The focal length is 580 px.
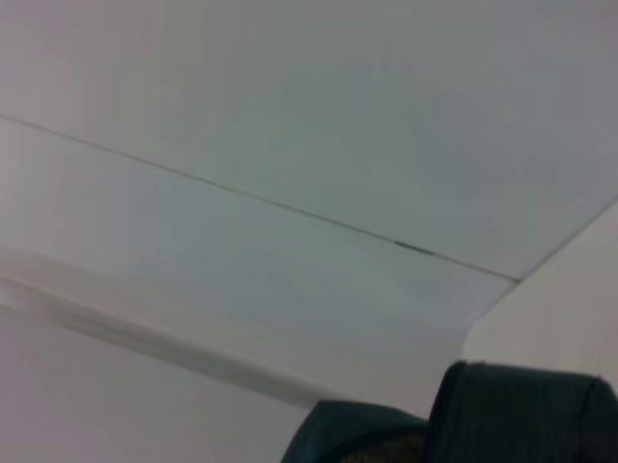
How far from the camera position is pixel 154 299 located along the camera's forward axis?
3.477ft

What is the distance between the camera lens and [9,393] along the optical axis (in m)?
1.335

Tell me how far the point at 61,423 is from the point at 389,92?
118.9 cm

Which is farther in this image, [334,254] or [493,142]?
[334,254]

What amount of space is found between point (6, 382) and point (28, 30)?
104.8 cm

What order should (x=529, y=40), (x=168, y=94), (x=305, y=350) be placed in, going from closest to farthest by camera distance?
(x=529, y=40) → (x=168, y=94) → (x=305, y=350)

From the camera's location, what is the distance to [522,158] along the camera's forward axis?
502 millimetres

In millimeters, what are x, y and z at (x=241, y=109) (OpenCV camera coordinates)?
(-70, -118, 553)

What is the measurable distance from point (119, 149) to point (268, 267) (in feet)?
0.848

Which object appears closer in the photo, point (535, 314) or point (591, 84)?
point (591, 84)

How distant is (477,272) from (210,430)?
88.8cm

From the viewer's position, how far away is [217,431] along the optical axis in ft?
4.397

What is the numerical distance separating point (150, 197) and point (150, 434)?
2.595 ft

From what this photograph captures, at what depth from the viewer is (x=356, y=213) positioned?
64.1 centimetres

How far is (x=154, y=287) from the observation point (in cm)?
100.6

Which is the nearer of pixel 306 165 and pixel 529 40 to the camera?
pixel 529 40

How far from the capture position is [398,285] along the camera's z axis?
29.67 inches

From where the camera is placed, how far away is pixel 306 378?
1201mm

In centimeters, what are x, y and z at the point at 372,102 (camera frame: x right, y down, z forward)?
(4.8, -11.2, 49.8)

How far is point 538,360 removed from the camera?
54.4cm

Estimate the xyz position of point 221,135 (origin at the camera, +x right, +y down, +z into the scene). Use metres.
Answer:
(-0.096, -0.100, 0.594)

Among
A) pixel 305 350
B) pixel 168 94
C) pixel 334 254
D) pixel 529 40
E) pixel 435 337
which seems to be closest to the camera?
pixel 529 40

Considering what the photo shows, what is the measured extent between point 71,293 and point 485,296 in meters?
0.833
